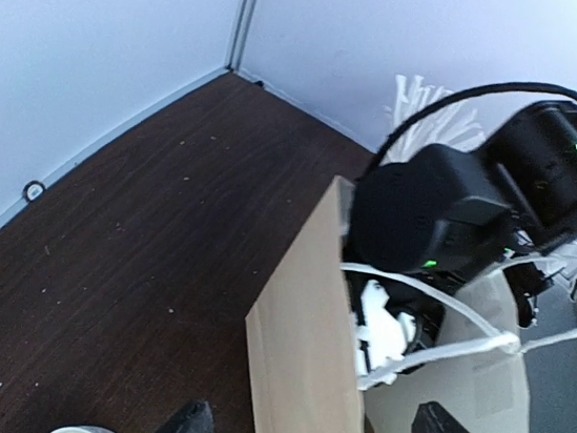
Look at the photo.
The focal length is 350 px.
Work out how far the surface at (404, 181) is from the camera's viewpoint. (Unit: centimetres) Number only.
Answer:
16.7
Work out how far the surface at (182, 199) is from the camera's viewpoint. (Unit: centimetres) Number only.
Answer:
53.2
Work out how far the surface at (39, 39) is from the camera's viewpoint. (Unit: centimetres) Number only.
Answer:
35.0
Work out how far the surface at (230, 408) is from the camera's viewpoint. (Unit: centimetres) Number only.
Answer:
36.9
